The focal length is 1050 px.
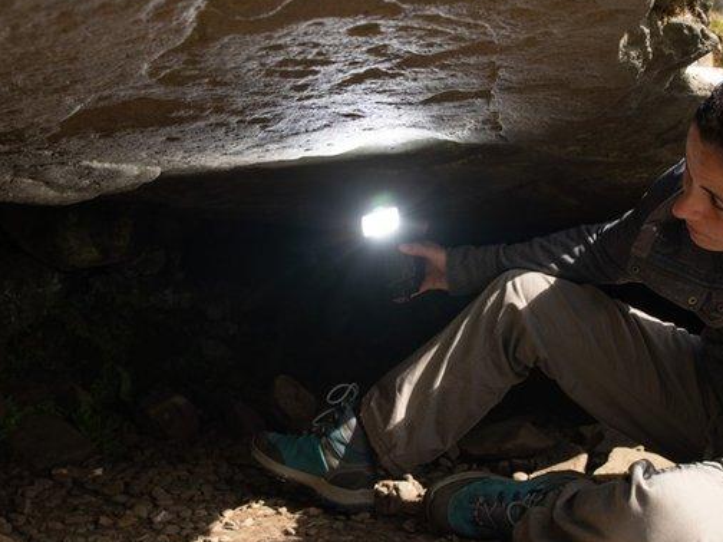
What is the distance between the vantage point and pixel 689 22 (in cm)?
289

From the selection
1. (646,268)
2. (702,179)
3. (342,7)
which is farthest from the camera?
(646,268)

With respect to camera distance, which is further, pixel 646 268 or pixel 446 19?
pixel 646 268

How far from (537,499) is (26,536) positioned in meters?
1.48

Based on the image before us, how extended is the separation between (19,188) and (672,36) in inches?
73.0

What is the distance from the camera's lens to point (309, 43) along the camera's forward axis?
2.24m

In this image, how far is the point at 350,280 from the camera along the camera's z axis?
4619 millimetres

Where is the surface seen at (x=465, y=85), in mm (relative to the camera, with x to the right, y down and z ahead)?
(274, -489, 2750)

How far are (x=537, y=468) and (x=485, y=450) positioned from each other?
0.19 meters

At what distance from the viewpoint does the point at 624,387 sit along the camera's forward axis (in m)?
3.15

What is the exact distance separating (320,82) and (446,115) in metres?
0.60

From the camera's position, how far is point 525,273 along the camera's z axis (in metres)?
3.15

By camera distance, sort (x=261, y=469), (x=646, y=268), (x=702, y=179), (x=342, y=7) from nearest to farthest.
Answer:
1. (x=342, y=7)
2. (x=702, y=179)
3. (x=646, y=268)
4. (x=261, y=469)

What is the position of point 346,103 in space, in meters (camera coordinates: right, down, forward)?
(-0.04, -0.44, 2.76)

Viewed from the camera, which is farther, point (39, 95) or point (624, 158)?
point (624, 158)

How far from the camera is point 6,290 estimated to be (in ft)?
12.6

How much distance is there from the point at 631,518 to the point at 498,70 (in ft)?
3.77

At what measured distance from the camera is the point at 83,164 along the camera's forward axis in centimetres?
289

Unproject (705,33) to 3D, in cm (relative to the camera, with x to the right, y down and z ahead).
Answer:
(98, -67, 296)

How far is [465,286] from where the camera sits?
3.28 m

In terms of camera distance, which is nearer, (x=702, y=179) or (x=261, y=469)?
(x=702, y=179)

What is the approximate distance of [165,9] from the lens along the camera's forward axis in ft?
6.25

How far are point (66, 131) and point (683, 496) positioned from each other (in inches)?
68.5
